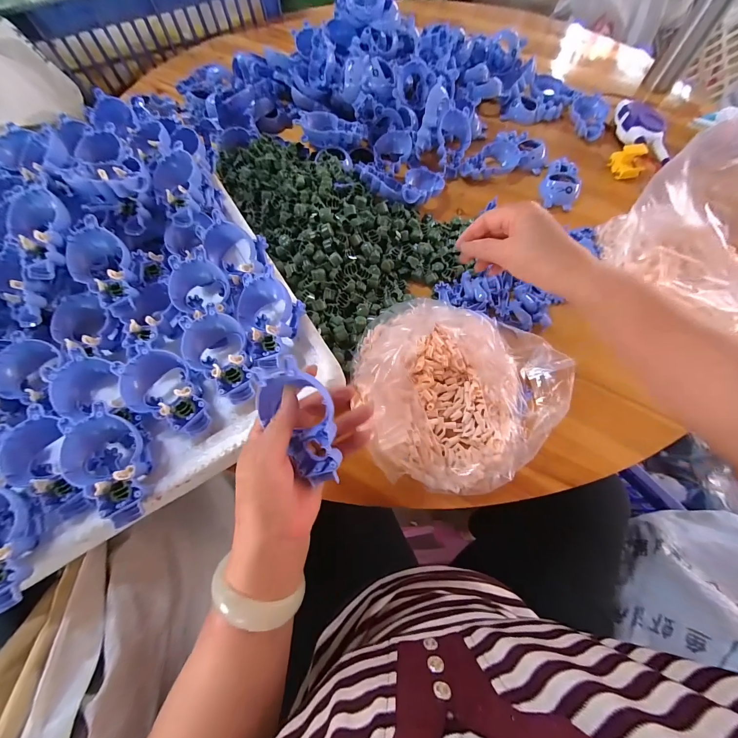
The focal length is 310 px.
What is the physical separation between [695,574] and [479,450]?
1.419ft

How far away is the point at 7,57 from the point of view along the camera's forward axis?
57.4 centimetres

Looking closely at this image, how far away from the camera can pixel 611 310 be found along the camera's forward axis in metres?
0.249

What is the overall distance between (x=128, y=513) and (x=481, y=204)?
574 mm

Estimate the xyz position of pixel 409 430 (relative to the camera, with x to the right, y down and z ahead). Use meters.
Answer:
(0.043, 0.066, 0.333)

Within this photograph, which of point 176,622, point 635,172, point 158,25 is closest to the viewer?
point 176,622

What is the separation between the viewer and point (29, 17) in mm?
639

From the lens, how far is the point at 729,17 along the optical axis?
1.097 m

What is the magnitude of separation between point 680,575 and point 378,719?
510 mm

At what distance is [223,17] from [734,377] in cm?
118.1

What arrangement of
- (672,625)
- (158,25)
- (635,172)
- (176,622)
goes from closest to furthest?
(176,622) → (672,625) → (635,172) → (158,25)

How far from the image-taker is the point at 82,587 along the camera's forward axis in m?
0.278

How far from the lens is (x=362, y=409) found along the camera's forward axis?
25.5 centimetres

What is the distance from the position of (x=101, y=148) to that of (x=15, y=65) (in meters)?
0.447

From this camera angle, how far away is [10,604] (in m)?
0.235

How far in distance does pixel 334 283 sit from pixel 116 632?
39.9cm

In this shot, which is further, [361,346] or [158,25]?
[158,25]

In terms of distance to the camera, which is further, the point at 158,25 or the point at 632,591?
the point at 158,25

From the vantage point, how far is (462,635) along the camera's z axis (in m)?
0.245

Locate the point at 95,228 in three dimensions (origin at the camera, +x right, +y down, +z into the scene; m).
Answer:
(-0.287, -0.147, 0.327)

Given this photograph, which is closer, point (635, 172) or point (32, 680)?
point (32, 680)

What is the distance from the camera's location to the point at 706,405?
0.247m

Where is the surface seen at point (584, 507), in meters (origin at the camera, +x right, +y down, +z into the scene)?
(0.358, 0.229, 0.518)
